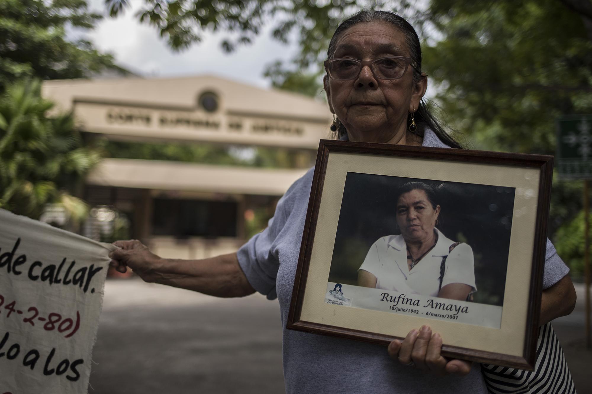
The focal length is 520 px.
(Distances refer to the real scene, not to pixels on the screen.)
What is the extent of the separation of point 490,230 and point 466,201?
0.09 m

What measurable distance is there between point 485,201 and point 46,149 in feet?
36.2

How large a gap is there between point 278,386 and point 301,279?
13.5 feet

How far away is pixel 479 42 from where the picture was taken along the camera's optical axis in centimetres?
1018

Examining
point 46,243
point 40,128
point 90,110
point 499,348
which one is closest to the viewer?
point 499,348

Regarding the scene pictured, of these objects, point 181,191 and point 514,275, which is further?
point 181,191

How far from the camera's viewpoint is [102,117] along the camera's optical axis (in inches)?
644

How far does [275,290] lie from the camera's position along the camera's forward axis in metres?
1.83

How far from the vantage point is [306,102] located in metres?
18.5

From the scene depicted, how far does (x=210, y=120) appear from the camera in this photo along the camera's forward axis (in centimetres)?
1775

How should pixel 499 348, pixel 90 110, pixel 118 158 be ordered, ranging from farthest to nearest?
pixel 118 158
pixel 90 110
pixel 499 348

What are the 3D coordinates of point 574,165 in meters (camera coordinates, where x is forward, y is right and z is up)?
(6.00, 3.22, 0.36)

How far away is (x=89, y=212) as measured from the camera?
46.9 ft

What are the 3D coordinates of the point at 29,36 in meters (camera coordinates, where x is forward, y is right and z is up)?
(2.76, -1.42, 0.85)

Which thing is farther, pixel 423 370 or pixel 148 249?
pixel 148 249

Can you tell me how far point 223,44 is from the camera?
6.57m

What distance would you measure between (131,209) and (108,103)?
348 inches

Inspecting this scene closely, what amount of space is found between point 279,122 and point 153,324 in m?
11.3

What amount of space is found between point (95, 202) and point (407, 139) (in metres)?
21.9

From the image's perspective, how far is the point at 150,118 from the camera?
17.1 metres

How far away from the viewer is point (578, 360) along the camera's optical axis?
5887mm

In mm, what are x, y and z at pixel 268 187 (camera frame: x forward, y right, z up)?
(19234, -1026, 340)
